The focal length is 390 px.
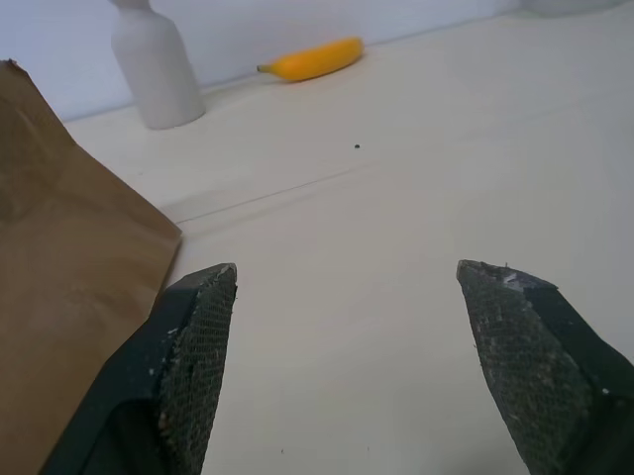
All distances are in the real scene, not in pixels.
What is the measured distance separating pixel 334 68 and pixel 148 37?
254 millimetres

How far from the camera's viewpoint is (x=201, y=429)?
2.86 inches

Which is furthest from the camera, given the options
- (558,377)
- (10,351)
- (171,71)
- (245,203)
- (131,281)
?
(171,71)

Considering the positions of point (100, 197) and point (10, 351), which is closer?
point (10, 351)

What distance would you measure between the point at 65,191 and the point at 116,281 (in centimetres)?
6.0

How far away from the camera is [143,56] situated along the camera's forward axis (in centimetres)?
45.8

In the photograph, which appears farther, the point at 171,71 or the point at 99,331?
the point at 171,71

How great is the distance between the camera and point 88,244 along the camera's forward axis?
0.679 feet

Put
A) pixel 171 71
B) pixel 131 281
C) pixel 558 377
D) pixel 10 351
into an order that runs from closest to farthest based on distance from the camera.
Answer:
pixel 558 377
pixel 10 351
pixel 131 281
pixel 171 71

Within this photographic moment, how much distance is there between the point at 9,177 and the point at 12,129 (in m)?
0.029

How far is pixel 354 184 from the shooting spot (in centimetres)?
31.3

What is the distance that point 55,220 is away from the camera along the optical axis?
0.656ft

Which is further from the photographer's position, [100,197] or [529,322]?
[100,197]

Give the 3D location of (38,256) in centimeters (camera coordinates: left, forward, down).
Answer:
(13.3, 18.1, 0.9)

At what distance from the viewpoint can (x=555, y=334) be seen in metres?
0.064

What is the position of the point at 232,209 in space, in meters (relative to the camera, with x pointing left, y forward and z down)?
(0.070, 0.316, -0.024)

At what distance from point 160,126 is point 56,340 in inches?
15.99

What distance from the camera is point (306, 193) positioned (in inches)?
12.41

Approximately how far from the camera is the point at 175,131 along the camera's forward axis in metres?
0.499

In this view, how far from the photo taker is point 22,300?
0.535ft

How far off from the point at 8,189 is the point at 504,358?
0.731 ft

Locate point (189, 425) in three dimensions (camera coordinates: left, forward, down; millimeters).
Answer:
(22, 67, 32)
